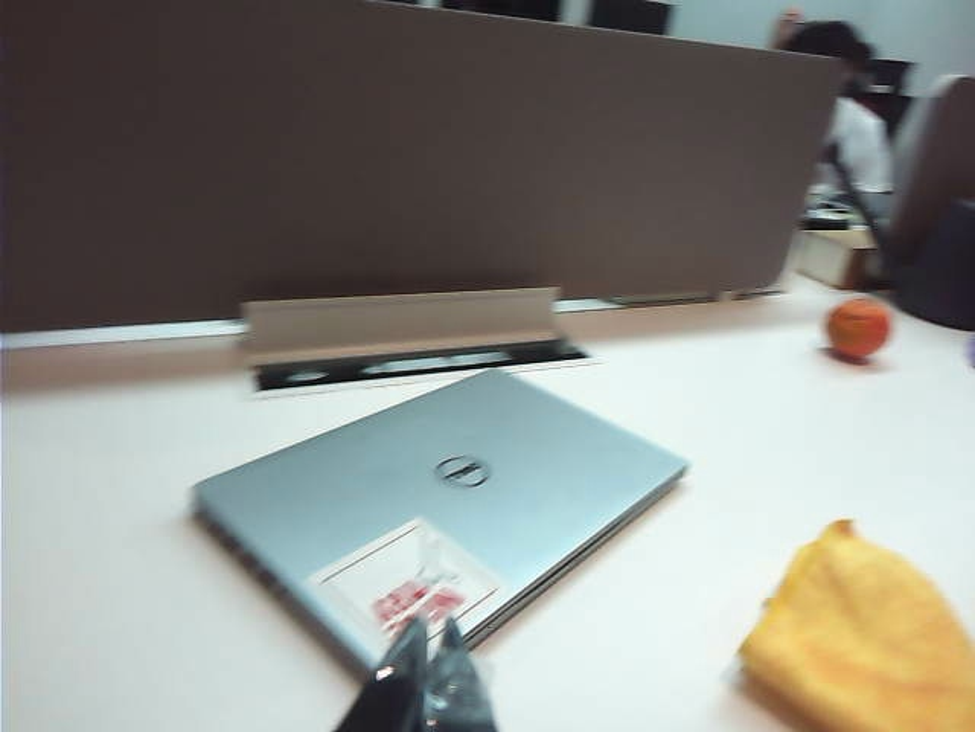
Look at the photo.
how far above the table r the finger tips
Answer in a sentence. The tool tip's height over the table is 25.1 cm.
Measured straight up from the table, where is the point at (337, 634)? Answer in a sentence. The point at (337, 634) is 1.7 cm above the table.
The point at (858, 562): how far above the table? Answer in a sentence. Relative to the table, the height of the point at (858, 562) is 4.4 cm.
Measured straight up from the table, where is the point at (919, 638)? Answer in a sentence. Measured up from the table, the point at (919, 638) is at 3.3 cm.
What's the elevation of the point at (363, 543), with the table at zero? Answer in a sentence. Relative to the table, the height of the point at (363, 543) is 2.1 cm.
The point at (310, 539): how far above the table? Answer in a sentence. The point at (310, 539) is 2.1 cm above the table.
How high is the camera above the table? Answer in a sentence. The lens's height over the table is 32.7 cm.
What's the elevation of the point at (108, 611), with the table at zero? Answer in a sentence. The point at (108, 611) is 0.0 cm above the table.
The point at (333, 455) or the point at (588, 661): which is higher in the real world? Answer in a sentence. The one that's higher is the point at (333, 455).
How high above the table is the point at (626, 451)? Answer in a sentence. Measured up from the table, the point at (626, 451) is at 2.0 cm.
